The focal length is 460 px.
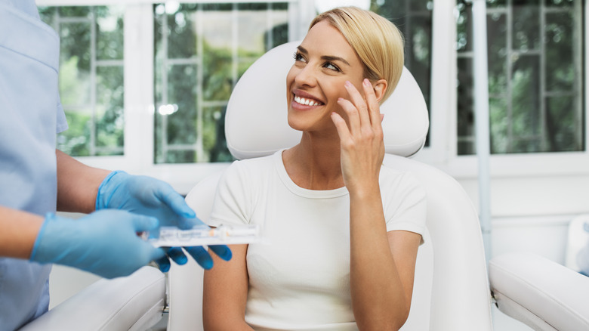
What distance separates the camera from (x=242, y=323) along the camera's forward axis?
0.93 meters

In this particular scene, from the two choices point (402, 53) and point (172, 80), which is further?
point (172, 80)

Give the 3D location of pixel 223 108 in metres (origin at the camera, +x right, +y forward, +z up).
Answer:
(-0.33, 2.17, 0.27)

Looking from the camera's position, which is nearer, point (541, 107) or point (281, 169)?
point (281, 169)

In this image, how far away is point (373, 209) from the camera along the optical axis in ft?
2.94

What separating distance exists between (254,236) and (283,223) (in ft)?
1.31

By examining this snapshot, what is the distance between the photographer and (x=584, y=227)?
184 cm

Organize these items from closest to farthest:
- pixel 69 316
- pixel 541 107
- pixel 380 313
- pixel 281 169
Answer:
1. pixel 69 316
2. pixel 380 313
3. pixel 281 169
4. pixel 541 107

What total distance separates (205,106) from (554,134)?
1.77 meters

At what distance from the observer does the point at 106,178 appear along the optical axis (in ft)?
2.93

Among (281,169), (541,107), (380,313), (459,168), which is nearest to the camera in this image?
(380,313)

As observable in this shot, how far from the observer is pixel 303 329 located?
3.15 feet

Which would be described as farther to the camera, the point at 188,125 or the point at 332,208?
the point at 188,125

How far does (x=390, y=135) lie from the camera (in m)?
1.17

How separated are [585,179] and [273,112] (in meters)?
1.58

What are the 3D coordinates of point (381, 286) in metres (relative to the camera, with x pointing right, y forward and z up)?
(0.16, 0.88, -0.23)

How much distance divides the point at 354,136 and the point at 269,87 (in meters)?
0.34

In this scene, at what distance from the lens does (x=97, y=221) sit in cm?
59

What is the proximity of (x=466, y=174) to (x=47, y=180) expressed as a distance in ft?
5.24

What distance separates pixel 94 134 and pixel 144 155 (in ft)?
1.02

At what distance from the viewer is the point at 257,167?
3.62ft

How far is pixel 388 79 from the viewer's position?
1.10 meters

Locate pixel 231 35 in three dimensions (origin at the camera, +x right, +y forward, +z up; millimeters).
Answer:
(-285, 2104, 590)
